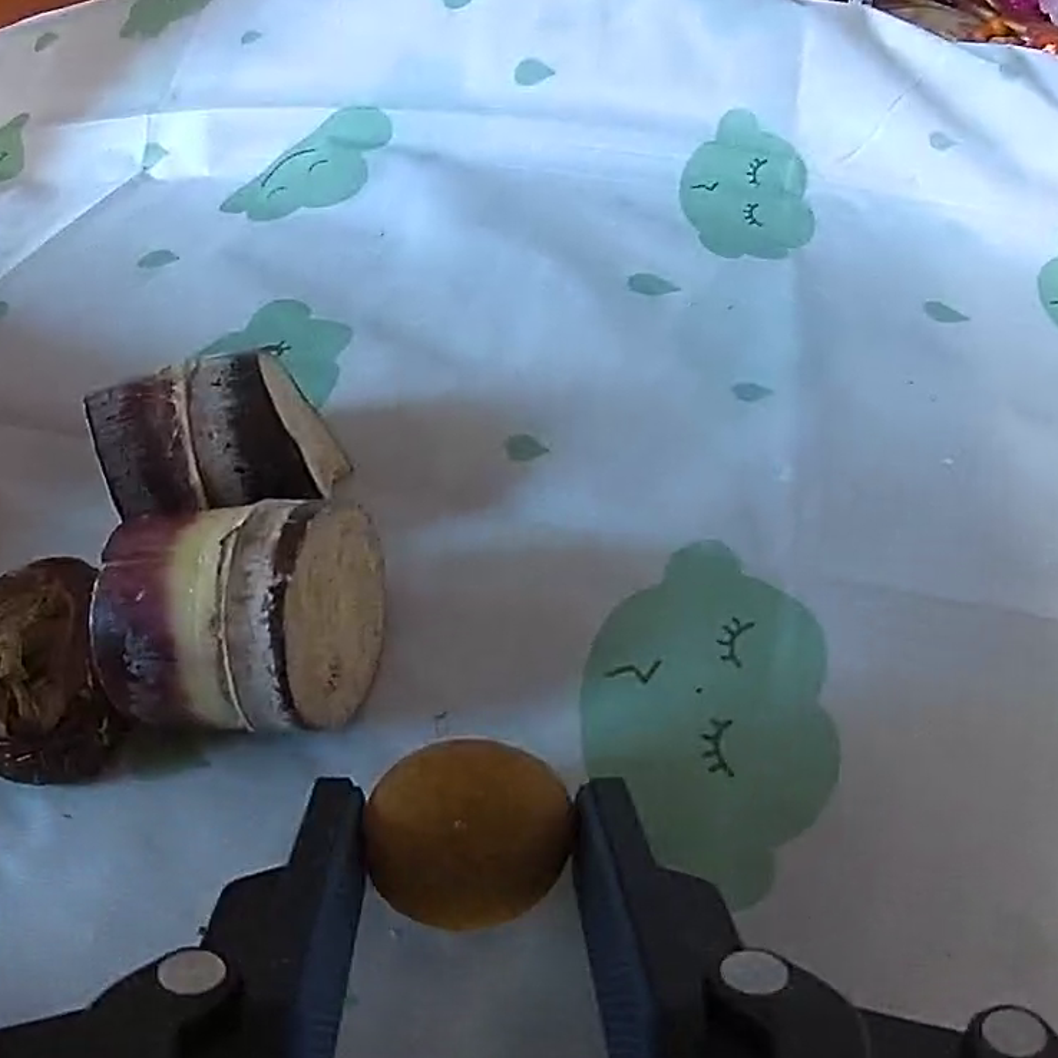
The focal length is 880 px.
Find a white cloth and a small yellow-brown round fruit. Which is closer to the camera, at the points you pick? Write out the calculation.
White cloth: at (495, 175), depth ≈ 26.4 cm
Small yellow-brown round fruit: at (470, 822), depth ≈ 10.9 cm
Comparison: 10.9 < 26.4
Answer: small yellow-brown round fruit
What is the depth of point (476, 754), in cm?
11.5
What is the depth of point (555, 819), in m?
0.111
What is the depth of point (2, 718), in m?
0.125
